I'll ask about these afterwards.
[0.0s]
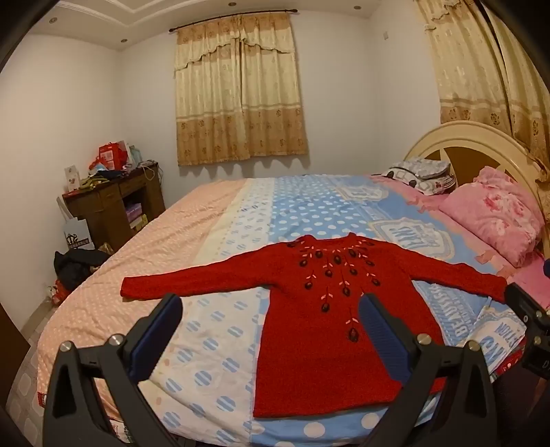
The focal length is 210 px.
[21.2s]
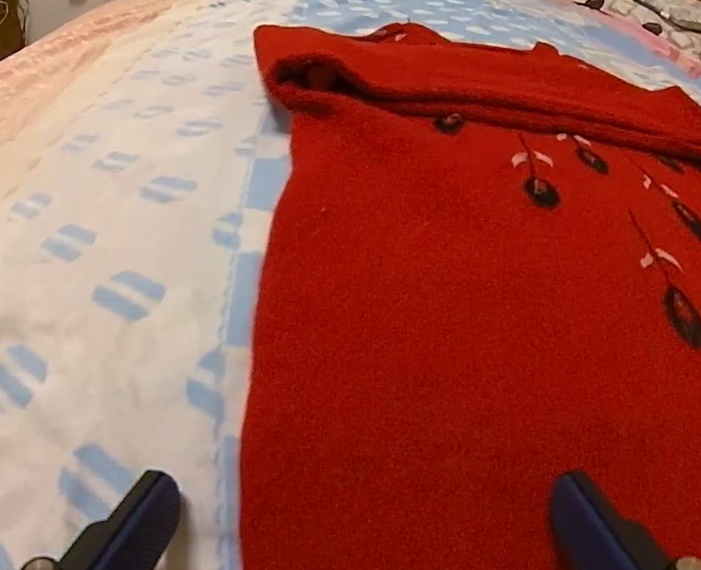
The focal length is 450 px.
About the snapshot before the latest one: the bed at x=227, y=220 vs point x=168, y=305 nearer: point x=168, y=305
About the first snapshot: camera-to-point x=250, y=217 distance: 85.3 cm
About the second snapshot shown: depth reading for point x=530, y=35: 49.2 cm
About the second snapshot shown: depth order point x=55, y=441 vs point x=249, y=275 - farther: point x=249, y=275
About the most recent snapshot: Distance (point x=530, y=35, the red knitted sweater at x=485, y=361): 54.6 cm
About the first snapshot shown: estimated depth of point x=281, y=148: 216.6 cm
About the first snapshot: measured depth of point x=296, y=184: 132.2 cm
